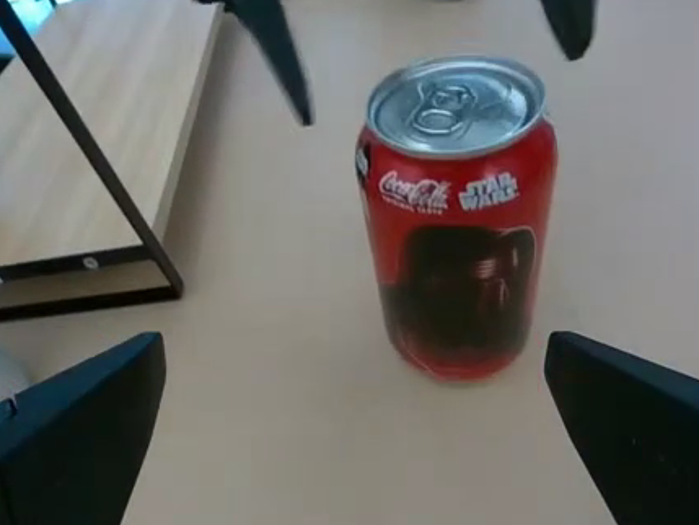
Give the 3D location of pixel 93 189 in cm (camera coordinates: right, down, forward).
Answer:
(-14.9, -4.2, 29.6)

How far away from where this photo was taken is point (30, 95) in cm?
40.1

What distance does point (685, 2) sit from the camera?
0.41 metres

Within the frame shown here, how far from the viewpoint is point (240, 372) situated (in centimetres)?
25.6

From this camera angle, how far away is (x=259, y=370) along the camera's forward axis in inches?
10.02

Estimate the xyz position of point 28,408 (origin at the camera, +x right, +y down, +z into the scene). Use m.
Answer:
(-0.044, 0.020, 0.068)

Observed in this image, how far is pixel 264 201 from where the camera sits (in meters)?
0.34

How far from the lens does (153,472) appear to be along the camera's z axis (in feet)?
0.75

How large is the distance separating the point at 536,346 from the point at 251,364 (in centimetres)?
13.3

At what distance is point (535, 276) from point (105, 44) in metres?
0.42

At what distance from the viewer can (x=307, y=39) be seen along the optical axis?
0.48 meters

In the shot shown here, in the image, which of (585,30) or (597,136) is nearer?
(585,30)

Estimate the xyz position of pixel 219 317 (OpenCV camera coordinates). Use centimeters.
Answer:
(-7.1, 3.0, 28.2)

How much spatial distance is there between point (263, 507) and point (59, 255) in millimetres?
164

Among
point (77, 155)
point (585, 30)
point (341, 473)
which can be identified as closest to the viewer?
point (585, 30)

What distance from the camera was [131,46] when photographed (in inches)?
16.93

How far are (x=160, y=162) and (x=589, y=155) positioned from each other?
25.4 centimetres

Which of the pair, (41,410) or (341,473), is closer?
(41,410)

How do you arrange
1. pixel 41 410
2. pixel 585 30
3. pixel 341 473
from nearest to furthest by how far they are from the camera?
pixel 41 410 < pixel 585 30 < pixel 341 473

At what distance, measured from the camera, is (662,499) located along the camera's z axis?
8.1cm

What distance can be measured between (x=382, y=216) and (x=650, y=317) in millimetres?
149

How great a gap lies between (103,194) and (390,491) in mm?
218

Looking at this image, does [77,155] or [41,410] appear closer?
[41,410]
